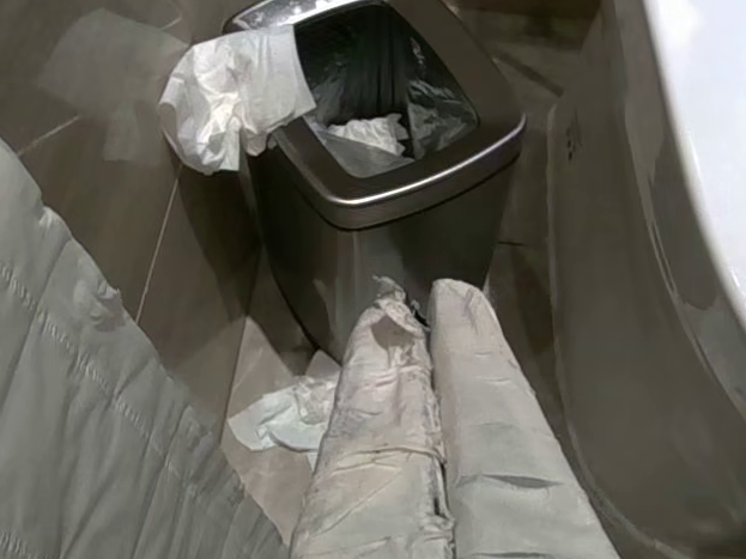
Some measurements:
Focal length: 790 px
Operator: Which half, bottom or top, does the tissue occupy after the frame is given a three-quarter turn clockwise?
Robot: Bottom.
Operator: Does the tissue appear somewhere other than right of the photo's centre?
Robot: Yes.
